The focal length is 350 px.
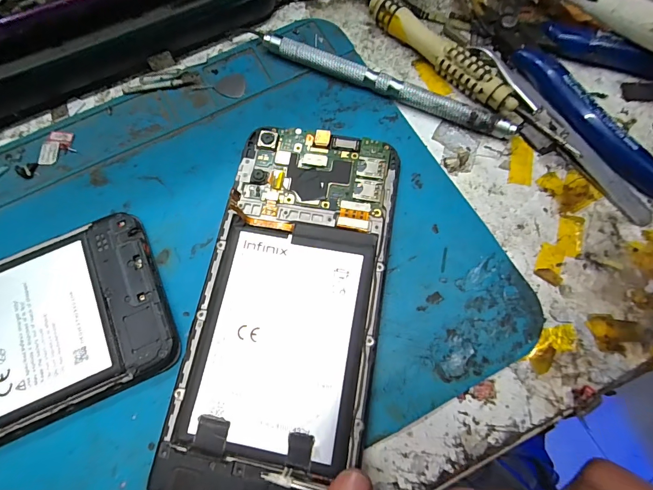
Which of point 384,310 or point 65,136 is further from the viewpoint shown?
point 65,136

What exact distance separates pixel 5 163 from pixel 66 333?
9.9cm

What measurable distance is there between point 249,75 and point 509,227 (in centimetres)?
14.8

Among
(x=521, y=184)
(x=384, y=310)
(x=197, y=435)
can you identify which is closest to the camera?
(x=197, y=435)

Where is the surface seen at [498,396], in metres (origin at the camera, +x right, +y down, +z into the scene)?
(0.065, 0.058, 0.135)

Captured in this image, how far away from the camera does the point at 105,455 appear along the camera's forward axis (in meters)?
0.13

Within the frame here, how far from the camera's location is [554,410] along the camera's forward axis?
0.436ft

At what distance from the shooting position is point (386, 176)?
6.26 inches

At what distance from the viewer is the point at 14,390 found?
0.13m

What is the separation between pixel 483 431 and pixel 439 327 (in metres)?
0.04

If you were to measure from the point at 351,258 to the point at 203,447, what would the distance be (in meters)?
0.09

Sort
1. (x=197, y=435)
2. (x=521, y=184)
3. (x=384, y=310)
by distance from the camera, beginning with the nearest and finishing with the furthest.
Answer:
(x=197, y=435)
(x=384, y=310)
(x=521, y=184)

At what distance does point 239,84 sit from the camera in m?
0.18

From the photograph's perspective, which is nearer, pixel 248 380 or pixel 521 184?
pixel 248 380

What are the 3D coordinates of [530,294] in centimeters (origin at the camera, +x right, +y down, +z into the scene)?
(8.3, 2.0, 14.6)

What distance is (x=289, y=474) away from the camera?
11.6cm

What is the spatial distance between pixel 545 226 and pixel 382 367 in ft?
0.31

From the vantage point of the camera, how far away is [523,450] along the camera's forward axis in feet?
1.31

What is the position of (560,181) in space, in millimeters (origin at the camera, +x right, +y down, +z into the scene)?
(107, -29, 166)

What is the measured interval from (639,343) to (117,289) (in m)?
0.21

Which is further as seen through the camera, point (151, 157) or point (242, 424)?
point (151, 157)

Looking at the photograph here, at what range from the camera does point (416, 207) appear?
16.1 cm

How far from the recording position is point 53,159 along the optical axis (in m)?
0.17
